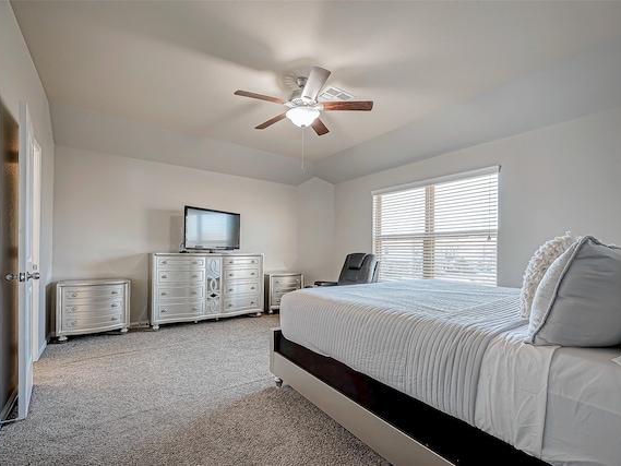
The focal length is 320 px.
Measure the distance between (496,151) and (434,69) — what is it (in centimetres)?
150

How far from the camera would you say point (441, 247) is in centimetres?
427

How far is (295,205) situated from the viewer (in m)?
6.08

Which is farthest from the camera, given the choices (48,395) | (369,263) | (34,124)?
(369,263)

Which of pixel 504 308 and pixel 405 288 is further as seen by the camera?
pixel 405 288

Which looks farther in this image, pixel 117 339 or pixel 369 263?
pixel 369 263

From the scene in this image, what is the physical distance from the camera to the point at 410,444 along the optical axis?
140 centimetres

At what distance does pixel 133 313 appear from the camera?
14.1 ft

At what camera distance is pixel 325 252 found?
19.7 ft

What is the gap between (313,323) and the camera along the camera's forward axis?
6.63ft

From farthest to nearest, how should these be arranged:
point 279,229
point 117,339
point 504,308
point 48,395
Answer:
point 279,229, point 117,339, point 48,395, point 504,308

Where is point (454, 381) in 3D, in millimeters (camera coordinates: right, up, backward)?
(558, -577, -1249)

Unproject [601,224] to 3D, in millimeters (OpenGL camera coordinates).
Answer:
(2608, 77, -2922)

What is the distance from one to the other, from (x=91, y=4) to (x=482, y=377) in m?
2.96

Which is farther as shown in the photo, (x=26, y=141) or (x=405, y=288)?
(x=405, y=288)

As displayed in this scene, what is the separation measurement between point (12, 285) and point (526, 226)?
179 inches

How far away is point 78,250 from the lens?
157 inches

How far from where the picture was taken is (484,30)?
221 centimetres

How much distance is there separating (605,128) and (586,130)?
129 mm

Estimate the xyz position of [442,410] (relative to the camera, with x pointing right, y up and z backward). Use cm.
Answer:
(53, -71, -129)

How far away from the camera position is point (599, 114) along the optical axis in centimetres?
292

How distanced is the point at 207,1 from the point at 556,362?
2.52 m

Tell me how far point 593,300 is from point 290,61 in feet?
8.12
